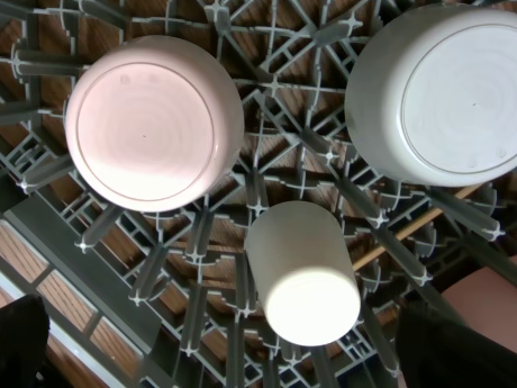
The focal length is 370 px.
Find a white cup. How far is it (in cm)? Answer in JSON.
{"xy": [298, 258], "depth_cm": 21.6}
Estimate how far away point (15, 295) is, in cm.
24.2
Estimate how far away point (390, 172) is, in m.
0.24
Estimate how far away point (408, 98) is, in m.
0.20
